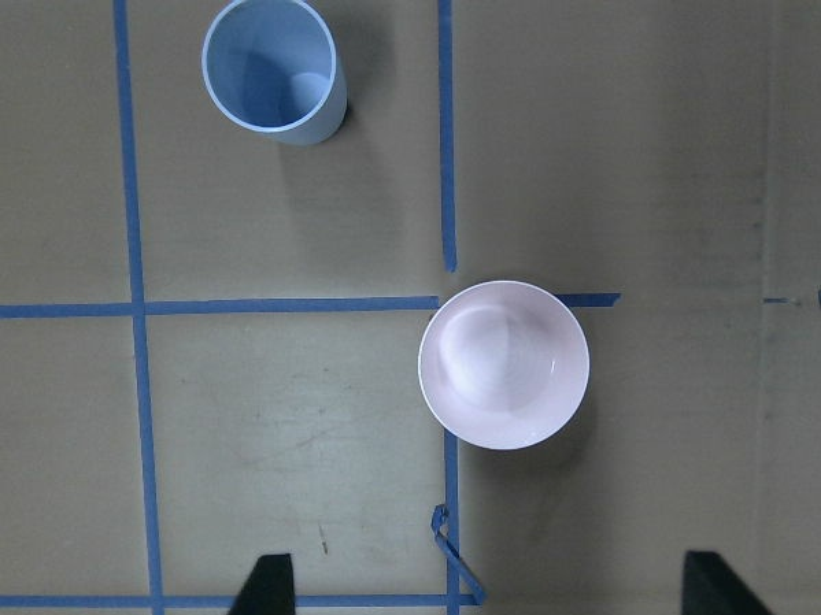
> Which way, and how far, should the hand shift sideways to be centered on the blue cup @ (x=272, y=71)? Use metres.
Best guess: 0.132 metres left.
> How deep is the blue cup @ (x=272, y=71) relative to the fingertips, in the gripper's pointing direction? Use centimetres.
About 30.7 centimetres.
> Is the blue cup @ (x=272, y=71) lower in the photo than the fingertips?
No.
